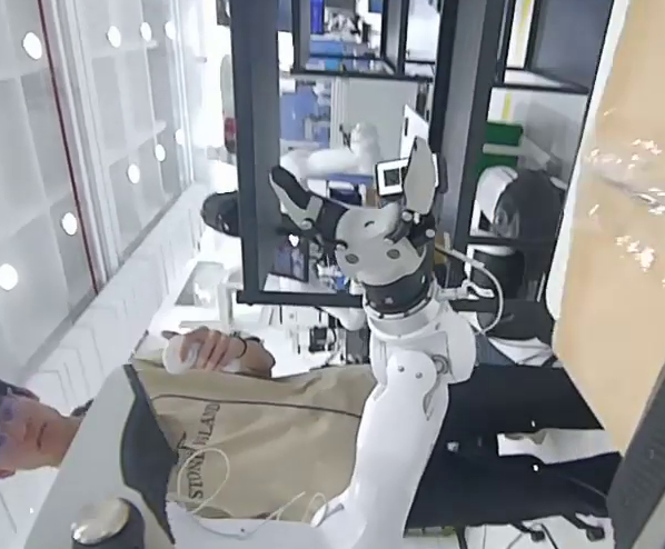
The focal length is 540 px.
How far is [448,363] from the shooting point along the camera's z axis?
0.529m

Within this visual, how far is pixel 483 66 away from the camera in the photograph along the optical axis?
74.6 centimetres

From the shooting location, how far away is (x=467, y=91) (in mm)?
806

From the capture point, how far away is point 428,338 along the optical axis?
0.507 meters

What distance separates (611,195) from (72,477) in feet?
0.892

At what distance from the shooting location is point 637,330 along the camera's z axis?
23.6 centimetres

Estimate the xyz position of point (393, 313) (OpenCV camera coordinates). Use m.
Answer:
(0.054, 0.040, 0.488)

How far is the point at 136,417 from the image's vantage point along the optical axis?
0.343 feet

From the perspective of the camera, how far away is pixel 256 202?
2.775 feet

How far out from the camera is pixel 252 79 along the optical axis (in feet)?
2.545

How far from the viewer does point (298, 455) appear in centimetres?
96.4

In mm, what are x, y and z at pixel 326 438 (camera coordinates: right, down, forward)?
(-13, 304, 978)

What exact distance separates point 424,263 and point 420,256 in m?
0.017

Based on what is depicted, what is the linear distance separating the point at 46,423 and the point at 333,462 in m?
0.511

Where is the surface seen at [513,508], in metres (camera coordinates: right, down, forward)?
(0.349, 0.468, 0.998)
